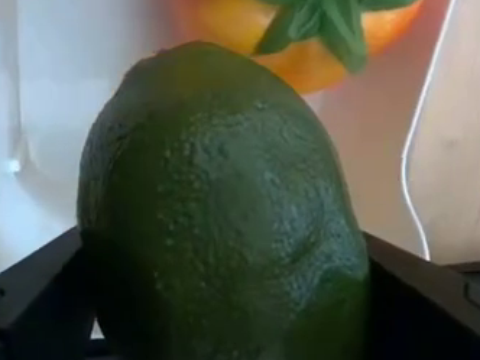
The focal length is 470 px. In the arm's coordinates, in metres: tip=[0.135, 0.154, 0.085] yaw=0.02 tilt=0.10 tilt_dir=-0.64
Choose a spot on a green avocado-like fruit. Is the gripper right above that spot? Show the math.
Green avocado-like fruit: pixel (224, 240)
Where the gripper would land: (219, 244)
Offset right in the picture ≈ -0.006 m
Offset up in the picture ≈ 0.022 m
Picture right, in the arm's axes = (cos(yaw), sin(yaw)) = (cos(0.02), sin(0.02)) = (1.000, 0.020)
Picture up, in the arm's axes = (-sin(yaw), cos(yaw)) = (-0.020, 1.000)
Move = offset right × picture right + offset up × picture up = -0.006 × (1.000, 0.020) + 0.022 × (-0.020, 1.000) = (-0.006, 0.022) m
New position = tip + move = (0.135, 0.154) + (-0.006, 0.022) = (0.129, 0.176) m
Length of the move = √((-0.006)² + 0.022²) = 0.023 m
Lined up (within 0.02 m)? 0.023 ≥ 0.02, so no
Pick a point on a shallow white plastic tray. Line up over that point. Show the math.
Shallow white plastic tray: pixel (41, 18)
Where the gripper would land: (219, 244)
Offset right in the picture ≈ -0.052 m
Offset up in the picture ≈ 0.041 m
Picture right, in the arm's axes = (cos(yaw), sin(yaw)) = (cos(0.02), sin(0.02)) = (1.000, 0.020)
Picture up, in the arm's axes = (-sin(yaw), cos(yaw)) = (-0.020, 1.000)
Move = offset right × picture right + offset up × picture up = -0.052 × (1.000, 0.020) + 0.041 × (-0.020, 1.000) = (-0.053, 0.040) m
New position = tip + move = (0.135, 0.154) + (-0.053, 0.040) = (0.082, 0.194) m
Length of the move = √((-0.053)² + 0.040²) = 0.066 m
Lined up before moving (within 0.02 m)? 0.066 ≥ 0.02, so no
